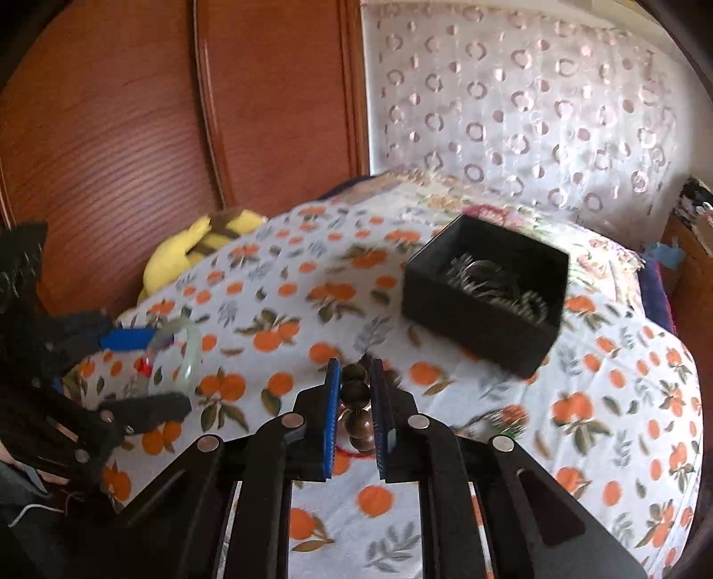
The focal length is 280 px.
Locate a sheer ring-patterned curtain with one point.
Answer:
(513, 102)

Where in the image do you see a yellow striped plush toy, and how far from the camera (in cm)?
(201, 250), 53.0 cm

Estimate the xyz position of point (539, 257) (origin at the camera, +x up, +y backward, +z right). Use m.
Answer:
(0.044, -0.231, 0.187)

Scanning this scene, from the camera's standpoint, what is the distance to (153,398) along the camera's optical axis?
0.106 metres

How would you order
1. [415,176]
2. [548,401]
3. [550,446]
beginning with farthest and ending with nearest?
[415,176]
[548,401]
[550,446]

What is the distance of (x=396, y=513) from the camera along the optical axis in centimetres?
12.4

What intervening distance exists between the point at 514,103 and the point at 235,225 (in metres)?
1.885

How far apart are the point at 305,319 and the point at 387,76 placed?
2.252 metres

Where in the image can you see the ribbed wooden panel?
[111, 133]

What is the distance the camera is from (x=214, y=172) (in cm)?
74.3

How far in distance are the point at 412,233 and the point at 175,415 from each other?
33.4 cm

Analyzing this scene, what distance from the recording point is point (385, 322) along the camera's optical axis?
0.791 ft

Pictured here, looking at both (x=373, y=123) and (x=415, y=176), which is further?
(x=373, y=123)

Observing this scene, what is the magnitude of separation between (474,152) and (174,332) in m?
2.109

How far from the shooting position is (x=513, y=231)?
0.243 metres

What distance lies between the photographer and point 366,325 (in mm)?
239

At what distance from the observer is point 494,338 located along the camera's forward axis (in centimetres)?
18.3

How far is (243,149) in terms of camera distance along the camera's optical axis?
766mm

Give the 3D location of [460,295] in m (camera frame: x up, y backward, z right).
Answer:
(0.003, -0.183, 0.074)

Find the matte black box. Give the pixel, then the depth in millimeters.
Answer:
[472, 312], 185 millimeters
